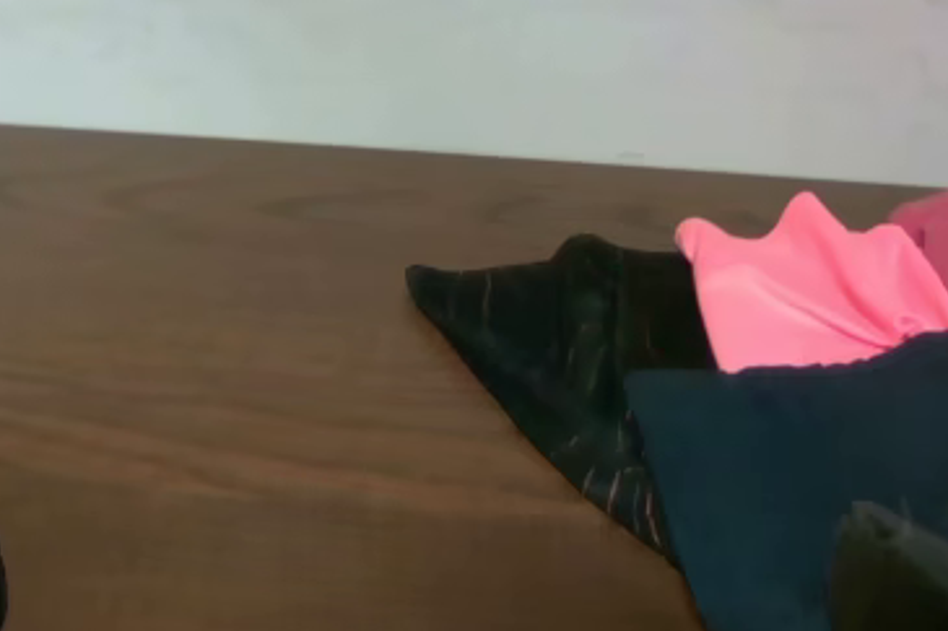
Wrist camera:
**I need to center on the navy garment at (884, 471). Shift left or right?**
Going by the photo, right.

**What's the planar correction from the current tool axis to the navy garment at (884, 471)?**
It's 182 mm to the right and 132 mm down.

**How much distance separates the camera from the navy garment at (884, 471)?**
About 322 mm.

